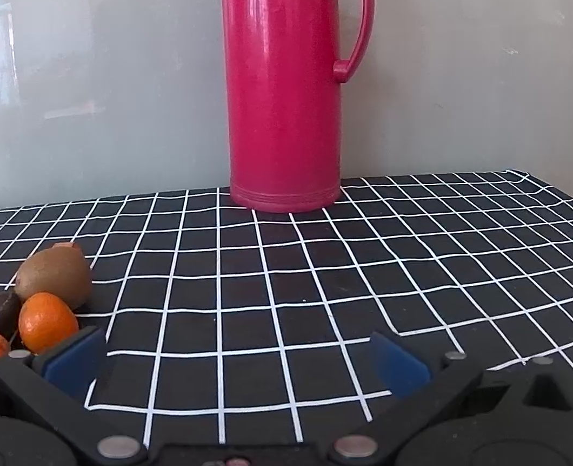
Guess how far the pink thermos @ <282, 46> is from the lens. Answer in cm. ~37.9 cm
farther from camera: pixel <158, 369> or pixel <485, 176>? pixel <485, 176>
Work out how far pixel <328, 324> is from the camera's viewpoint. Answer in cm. ~27.2 cm
